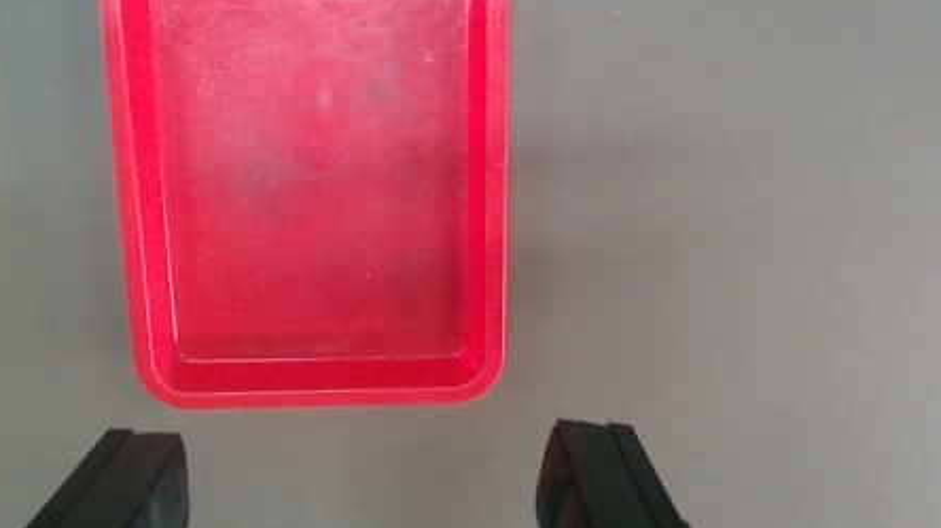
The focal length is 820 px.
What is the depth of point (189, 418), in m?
0.62
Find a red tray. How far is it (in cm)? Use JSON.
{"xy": [306, 79], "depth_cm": 56.9}
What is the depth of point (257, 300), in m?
0.60
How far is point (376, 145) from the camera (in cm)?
58.1
